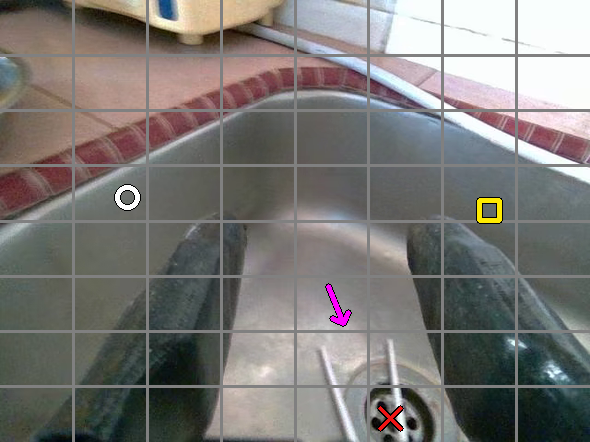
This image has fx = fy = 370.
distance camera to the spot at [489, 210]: 281 mm
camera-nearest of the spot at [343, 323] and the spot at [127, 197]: The spot at [127, 197]
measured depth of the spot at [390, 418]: 255 mm
